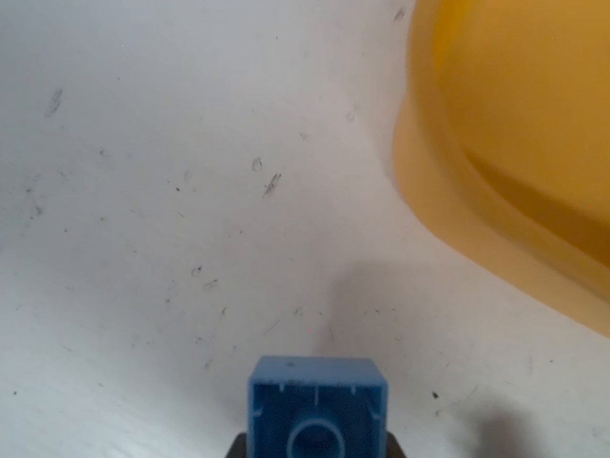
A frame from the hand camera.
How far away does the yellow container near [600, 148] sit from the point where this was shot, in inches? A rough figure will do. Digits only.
6
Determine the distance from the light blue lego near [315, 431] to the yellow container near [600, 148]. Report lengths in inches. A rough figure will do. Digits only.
6
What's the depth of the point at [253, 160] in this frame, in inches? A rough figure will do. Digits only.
6
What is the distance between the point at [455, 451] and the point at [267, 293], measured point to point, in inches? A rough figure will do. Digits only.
4
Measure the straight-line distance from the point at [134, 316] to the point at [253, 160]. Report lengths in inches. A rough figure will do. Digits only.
3
